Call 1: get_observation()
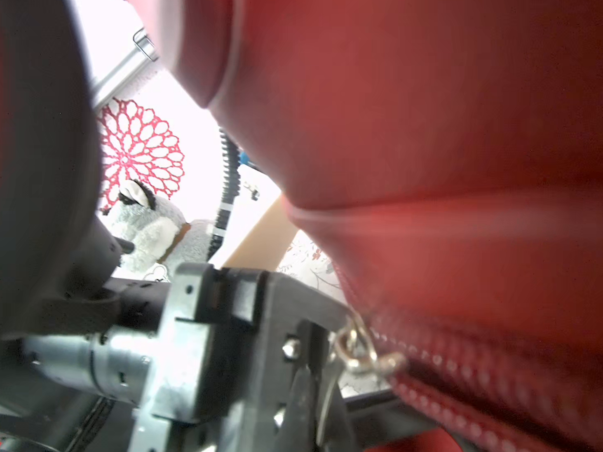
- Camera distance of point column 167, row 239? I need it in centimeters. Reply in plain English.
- It's roughly 44.6 centimeters from the lens.
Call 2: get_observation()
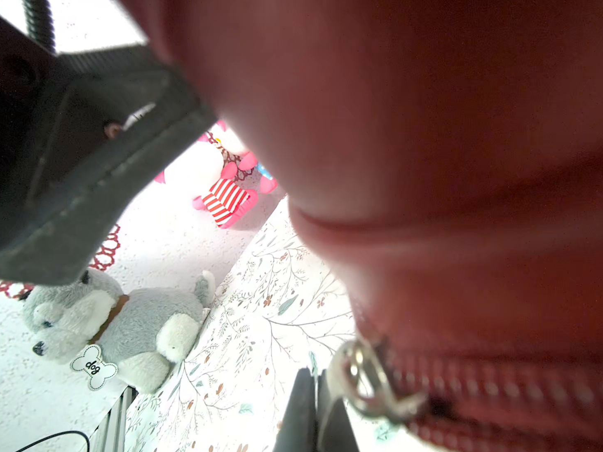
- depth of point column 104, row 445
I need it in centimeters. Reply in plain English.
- That's 45.9 centimeters.
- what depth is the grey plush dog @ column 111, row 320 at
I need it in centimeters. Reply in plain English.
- I'd estimate 41.8 centimeters.
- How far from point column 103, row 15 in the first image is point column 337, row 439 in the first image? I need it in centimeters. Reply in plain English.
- 69.0 centimeters or so.
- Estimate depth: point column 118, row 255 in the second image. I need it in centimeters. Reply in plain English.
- About 56.4 centimeters from the camera.
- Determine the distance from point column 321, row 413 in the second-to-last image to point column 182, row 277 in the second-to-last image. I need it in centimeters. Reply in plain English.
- Roughly 7.1 centimeters.
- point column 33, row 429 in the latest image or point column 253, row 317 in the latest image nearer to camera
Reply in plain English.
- Point column 253, row 317 in the latest image, by the look of it.
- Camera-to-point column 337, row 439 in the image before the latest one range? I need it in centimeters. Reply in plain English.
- Its depth is about 6.5 centimeters.
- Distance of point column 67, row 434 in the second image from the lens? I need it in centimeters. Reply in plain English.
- Estimated at 52.0 centimeters.
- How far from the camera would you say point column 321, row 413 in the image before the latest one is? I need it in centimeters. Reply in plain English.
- 7.5 centimeters.
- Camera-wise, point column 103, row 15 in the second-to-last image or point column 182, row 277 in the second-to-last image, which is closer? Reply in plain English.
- Point column 182, row 277 in the second-to-last image is closer to the camera.
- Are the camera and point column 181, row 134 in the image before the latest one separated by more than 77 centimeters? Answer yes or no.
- No
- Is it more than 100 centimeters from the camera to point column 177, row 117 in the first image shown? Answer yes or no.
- No
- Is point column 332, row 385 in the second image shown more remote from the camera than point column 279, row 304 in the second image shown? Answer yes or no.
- No
